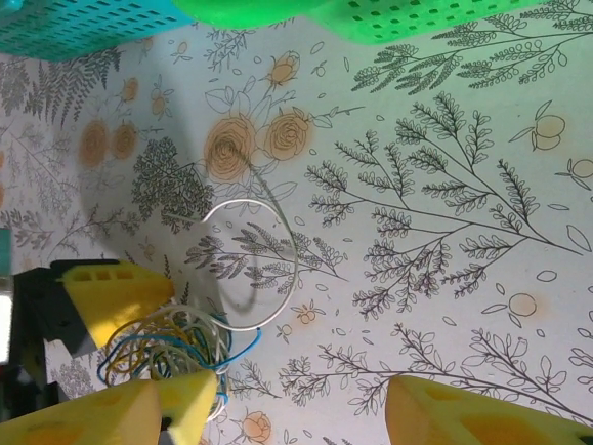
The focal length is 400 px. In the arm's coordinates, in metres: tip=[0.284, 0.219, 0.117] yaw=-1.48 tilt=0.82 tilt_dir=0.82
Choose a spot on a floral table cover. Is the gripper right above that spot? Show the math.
Floral table cover: pixel (425, 163)
Where the gripper would land: (405, 350)
Error right in the image ≈ 0.015 m
Error up in the image ≈ 0.083 m
Image right, in the arm's axes = (cos(yaw), sin(yaw)) = (cos(-1.48), sin(-1.48)) = (0.091, -0.996)
Image up, in the arm's axes = (-sin(yaw), cos(yaw)) = (0.996, 0.091)
Move = error right · image right + error up · image up = 0.015 · (0.091, -0.996) + 0.083 · (0.996, 0.091) = (0.084, -0.007) m
Goal = tip + move = (0.284, 0.219) + (0.084, -0.007) = (0.368, 0.212) m
Length of the move = √(0.084² + (-0.007)²) = 0.084 m
Lined up (within 0.02 m)? 0.084 ≥ 0.02, so no
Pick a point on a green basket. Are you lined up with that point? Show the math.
Green basket: pixel (364, 21)
Where the gripper would land: (405, 350)
Error right in the image ≈ 0.006 m (as if seen from straight overhead; perspective puts the point's pixel left of the landing spot)
Error up in the image ≈ 0.131 m
Image right, in the arm's axes = (cos(yaw), sin(yaw)) = (cos(-1.48), sin(-1.48)) = (0.091, -0.996)
Image up, in the arm's axes = (-sin(yaw), cos(yaw)) = (0.996, 0.091)
Move = error right · image right + error up · image up = 0.006 · (0.091, -0.996) + 0.131 · (0.996, 0.091) = (0.131, 0.006) m
Goal = tip + move = (0.284, 0.219) + (0.131, 0.006) = (0.415, 0.225) m
Length of the move = √(0.131² + 0.006²) = 0.131 m
Lined up (within 0.02 m)? 0.131 ≥ 0.02, so no
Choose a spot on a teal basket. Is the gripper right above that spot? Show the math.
Teal basket: pixel (45, 30)
Where the gripper would land: (405, 350)
Error right in the image ≈ -0.203 m
Error up in the image ≈ 0.204 m
Image right, in the arm's axes = (cos(yaw), sin(yaw)) = (cos(-1.48), sin(-1.48)) = (0.091, -0.996)
Image up, in the arm's axes = (-sin(yaw), cos(yaw)) = (0.996, 0.091)
Move = error right · image right + error up · image up = -0.203 · (0.091, -0.996) + 0.204 · (0.996, 0.091) = (0.185, 0.221) m
Goal = tip + move = (0.284, 0.219) + (0.185, 0.221) = (0.469, 0.440) m
Length of the move = √(0.185² + 0.221²) = 0.288 m
Lined up (within 0.02 m)? 0.288 ≥ 0.02, so no
